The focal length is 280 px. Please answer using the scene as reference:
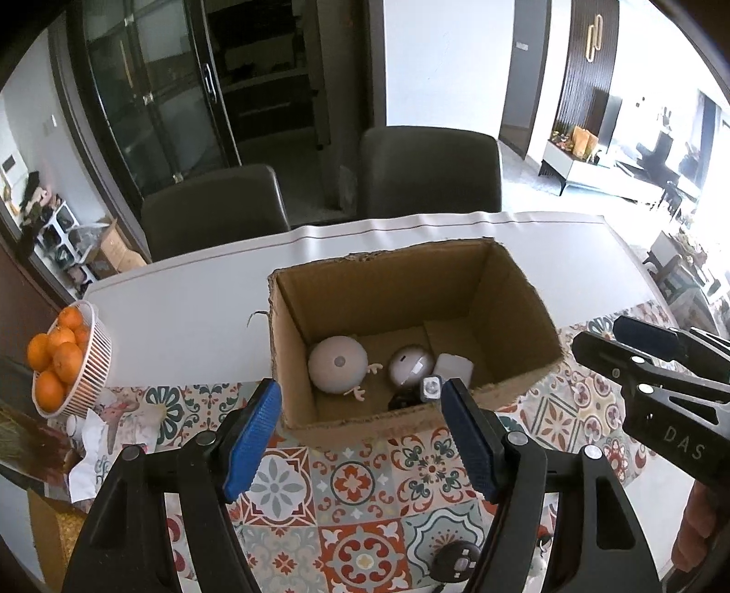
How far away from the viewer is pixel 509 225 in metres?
0.52

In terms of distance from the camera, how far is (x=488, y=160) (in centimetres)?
61.6

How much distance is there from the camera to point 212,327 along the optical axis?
1.302 ft

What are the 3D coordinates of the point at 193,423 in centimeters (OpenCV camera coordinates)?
(-23.3, 17.0, 30.2)

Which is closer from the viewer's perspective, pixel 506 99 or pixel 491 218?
pixel 491 218

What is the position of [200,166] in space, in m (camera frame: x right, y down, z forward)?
(-0.851, -0.694, 1.181)

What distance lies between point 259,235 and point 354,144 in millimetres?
1072

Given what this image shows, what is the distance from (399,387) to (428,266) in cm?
14.2

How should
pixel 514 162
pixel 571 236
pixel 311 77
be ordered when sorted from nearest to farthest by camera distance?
pixel 571 236 < pixel 311 77 < pixel 514 162

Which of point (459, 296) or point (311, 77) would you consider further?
point (311, 77)

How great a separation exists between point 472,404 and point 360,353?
233mm

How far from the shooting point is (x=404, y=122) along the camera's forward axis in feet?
3.61

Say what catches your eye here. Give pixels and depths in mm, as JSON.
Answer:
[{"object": "white power adapter", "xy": [452, 369], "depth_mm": 298}, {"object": "silver-white ball gadget", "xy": [409, 365], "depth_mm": 314}, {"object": "open cardboard box", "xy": [515, 292], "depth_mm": 254}]

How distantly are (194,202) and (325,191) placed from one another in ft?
3.85

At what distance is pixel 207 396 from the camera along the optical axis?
327 mm

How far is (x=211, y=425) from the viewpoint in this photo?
0.992 feet

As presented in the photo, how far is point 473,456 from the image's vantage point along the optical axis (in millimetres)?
76

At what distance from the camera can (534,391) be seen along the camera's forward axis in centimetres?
31.5
